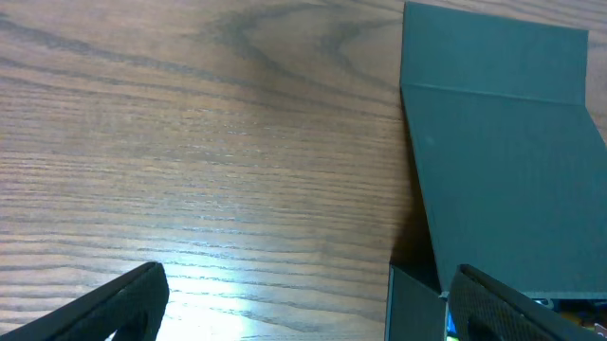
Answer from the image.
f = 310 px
Operator: Is the gap between the camera and the point at (x=202, y=222) smaller than 10 cm?
Robot: no
Operator: What's the distance to the point at (x=516, y=176) from the camera position?
Robot: 25.2 cm
Operator: Camera-to-point at (x=49, y=92) range?
Robot: 23.8 cm
Operator: So how far away from us is the point at (x=63, y=220) in this picture?
Robot: 23.9 cm
Operator: Now find how far the point at (x=63, y=220) is from the point at (x=202, y=222).
Robot: 10.6 cm
Operator: Find the depth of the point at (x=204, y=305).
Robot: 25.4 cm
